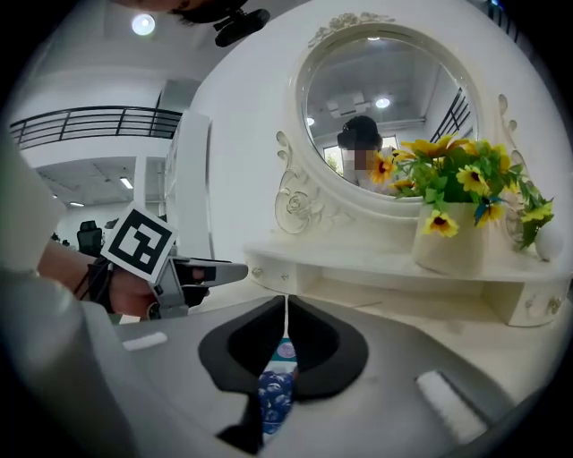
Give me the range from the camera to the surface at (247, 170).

634 mm.

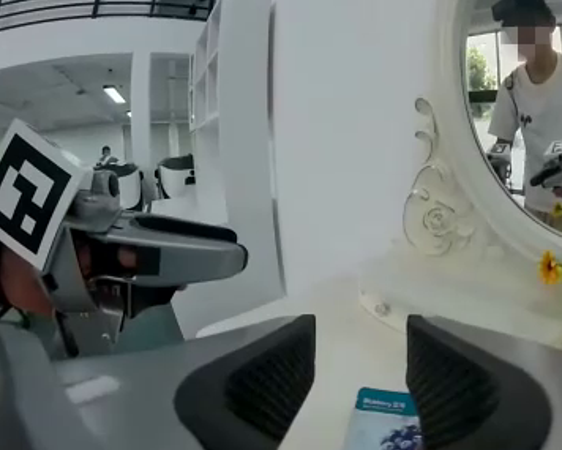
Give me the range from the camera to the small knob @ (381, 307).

388 mm.

